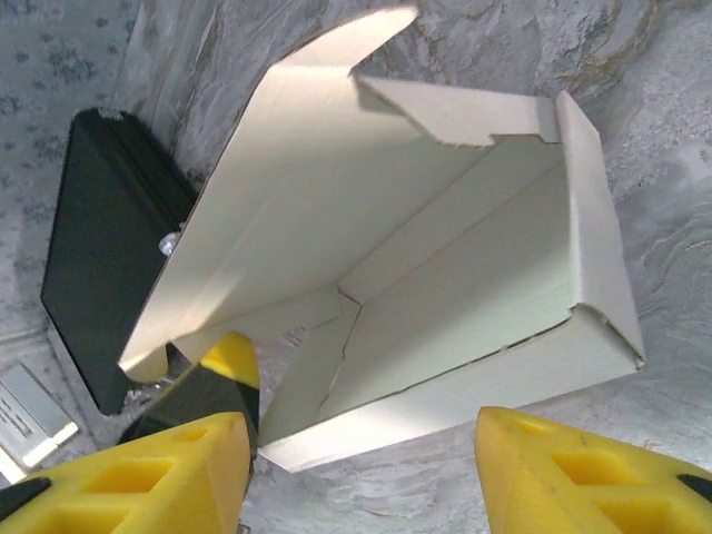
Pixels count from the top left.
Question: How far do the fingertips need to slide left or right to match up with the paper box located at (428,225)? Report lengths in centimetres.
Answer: right by 4.0 centimetres

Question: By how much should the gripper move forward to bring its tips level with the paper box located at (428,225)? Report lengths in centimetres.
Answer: 16.6 centimetres

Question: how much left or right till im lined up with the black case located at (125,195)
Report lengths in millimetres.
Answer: left by 209 millimetres

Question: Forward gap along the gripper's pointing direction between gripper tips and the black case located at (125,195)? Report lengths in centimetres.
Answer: 31.1 centimetres

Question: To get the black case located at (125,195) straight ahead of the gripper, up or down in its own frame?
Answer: down

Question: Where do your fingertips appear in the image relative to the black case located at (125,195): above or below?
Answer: below

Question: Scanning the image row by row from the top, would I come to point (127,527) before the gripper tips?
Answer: no

